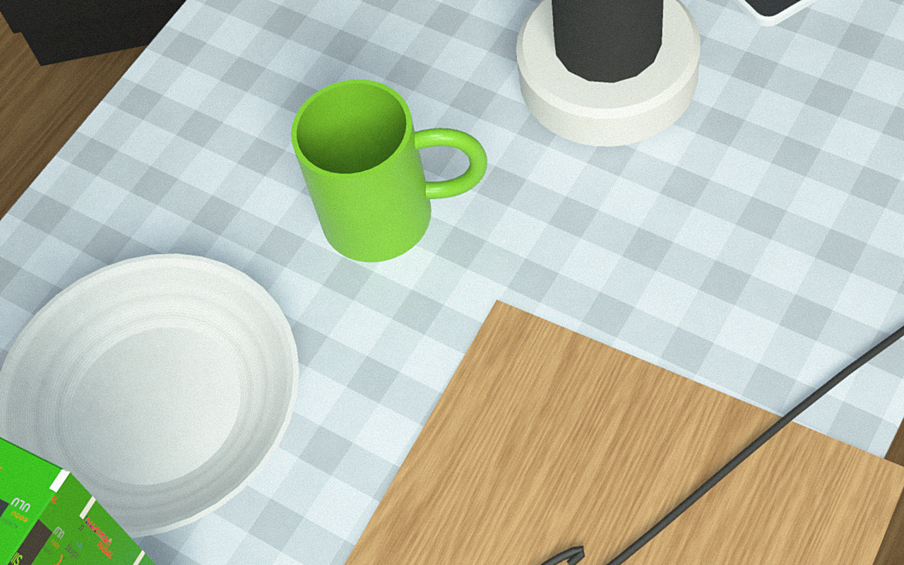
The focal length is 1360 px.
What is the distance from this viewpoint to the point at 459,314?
2.484ft

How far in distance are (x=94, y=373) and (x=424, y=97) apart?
257 millimetres

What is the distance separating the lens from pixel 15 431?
0.728m

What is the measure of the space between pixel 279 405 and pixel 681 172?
10.55 inches

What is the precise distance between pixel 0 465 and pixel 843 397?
0.420 meters

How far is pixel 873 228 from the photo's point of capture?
2.480 ft

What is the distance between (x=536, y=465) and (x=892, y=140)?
0.285 m

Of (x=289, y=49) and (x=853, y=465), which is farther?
(x=289, y=49)

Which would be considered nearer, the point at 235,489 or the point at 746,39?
the point at 235,489

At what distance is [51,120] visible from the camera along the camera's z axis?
5.490 feet

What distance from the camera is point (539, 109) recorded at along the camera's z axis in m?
0.800

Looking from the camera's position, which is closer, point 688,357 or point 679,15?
point 688,357

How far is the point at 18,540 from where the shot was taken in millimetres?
507

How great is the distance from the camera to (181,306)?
768mm

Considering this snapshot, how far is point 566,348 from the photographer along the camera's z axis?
2.422 feet

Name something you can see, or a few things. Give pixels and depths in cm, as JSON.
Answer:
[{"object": "plate", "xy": [154, 386], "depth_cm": 75.0}]

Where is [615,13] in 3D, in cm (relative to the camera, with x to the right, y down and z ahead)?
(8.8, -14.4, 73.1)

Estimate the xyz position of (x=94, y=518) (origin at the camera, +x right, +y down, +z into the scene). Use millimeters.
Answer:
(-145, 96, 551)
